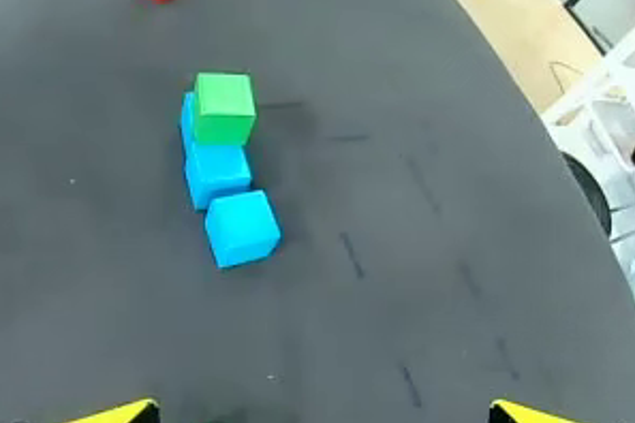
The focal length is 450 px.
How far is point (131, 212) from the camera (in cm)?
24.1
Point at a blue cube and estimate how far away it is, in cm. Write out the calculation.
Position in the image: (244, 231)
Opposite edges: (210, 236), (274, 218)
Span in pixels = √((274 − 210)² + (236 − 218)²) = 66 px
Physical span ≈ 3.5 cm
Depth = focal length × physical span / span in pixels = 450 × 3.5 / 66 = 23.9 cm
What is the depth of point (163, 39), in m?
0.301
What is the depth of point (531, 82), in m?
1.968
